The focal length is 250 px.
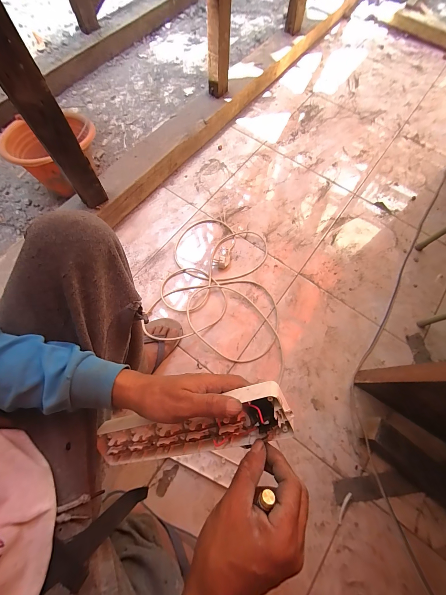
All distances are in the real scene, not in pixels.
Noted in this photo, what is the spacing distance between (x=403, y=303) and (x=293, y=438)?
0.526 metres

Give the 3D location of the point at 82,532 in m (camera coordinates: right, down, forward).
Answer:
(-0.167, 0.279, 0.292)

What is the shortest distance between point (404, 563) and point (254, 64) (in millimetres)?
1664

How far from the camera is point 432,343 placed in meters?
0.718

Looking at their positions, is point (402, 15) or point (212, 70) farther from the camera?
point (402, 15)

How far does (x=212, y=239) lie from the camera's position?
0.811m

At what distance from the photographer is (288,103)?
1.075 metres

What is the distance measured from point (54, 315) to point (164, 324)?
1.267 ft

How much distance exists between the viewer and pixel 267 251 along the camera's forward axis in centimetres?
80.6

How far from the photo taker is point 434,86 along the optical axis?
115.1 centimetres

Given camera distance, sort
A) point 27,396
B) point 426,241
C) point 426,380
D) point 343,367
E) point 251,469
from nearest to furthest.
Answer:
point 251,469, point 27,396, point 426,380, point 343,367, point 426,241

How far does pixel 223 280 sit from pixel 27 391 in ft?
1.822

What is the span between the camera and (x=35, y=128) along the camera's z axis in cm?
51.8

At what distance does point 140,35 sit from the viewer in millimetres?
1223

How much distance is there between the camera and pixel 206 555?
0.199 m

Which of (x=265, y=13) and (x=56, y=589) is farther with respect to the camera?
(x=265, y=13)

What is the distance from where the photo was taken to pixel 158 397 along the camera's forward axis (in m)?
0.262

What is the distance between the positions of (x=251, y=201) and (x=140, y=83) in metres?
0.778

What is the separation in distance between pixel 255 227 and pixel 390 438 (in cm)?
68.1

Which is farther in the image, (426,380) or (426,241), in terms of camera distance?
(426,241)

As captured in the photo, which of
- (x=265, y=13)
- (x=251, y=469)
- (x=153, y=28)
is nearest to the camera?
(x=251, y=469)

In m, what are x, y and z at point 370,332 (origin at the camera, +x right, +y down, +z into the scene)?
(0.433, 0.103, 0.722)

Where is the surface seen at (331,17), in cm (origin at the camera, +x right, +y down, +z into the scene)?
(57.2, -147.5, 129.4)
